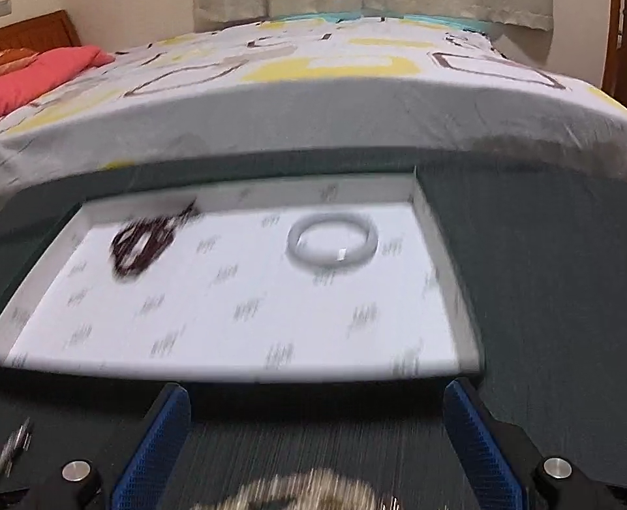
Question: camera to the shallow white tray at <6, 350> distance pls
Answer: Maybe 23.2 cm.

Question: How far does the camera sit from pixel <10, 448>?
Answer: Around 16.5 cm.

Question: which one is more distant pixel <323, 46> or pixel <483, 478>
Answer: Farther: pixel <323, 46>

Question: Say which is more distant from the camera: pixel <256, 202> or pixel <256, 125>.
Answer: Pixel <256, 125> is the farther one.

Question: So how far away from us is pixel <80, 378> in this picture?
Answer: Somewhere near 18.2 cm.

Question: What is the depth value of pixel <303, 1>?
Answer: Pixel <303, 1> sits about 153.7 cm away.

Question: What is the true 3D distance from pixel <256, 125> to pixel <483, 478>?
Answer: Roughly 50.1 cm.

